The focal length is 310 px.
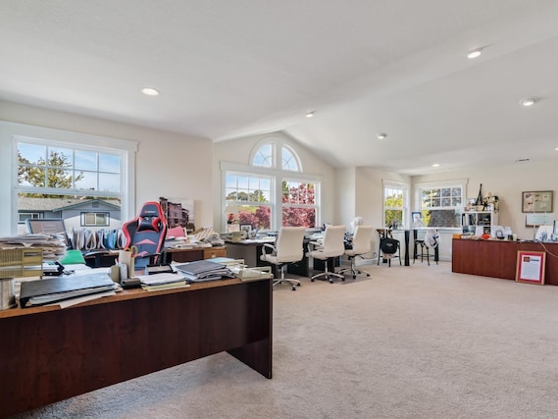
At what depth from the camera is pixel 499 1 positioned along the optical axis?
189cm

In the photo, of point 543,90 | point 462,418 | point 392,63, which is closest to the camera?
point 462,418

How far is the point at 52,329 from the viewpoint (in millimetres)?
1543

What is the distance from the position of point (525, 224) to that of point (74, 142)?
8528mm

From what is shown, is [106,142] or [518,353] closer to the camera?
[518,353]

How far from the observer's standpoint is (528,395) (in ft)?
6.33

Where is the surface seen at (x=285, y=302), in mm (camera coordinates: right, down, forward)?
(91, 1195, 4034)

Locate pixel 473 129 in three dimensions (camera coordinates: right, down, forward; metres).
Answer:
(3.12, -1.29, 5.00)

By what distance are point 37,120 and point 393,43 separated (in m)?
3.79

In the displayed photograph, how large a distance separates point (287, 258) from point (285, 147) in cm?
273

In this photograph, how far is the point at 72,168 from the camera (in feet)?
12.7

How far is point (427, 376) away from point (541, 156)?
6.32 meters

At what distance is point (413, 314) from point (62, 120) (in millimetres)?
4642

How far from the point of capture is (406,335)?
2921 mm

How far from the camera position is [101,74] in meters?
2.71

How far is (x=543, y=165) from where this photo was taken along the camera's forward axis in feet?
21.8

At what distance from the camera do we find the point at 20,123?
347cm

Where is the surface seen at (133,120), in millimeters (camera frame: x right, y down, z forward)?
(-1825, -1124, 3988)

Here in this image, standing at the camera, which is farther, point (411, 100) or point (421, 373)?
point (411, 100)

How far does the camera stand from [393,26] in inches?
83.3

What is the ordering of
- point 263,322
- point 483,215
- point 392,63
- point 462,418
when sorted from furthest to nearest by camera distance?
1. point 483,215
2. point 392,63
3. point 263,322
4. point 462,418

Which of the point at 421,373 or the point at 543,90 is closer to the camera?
the point at 421,373

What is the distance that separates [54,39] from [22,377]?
6.87 feet
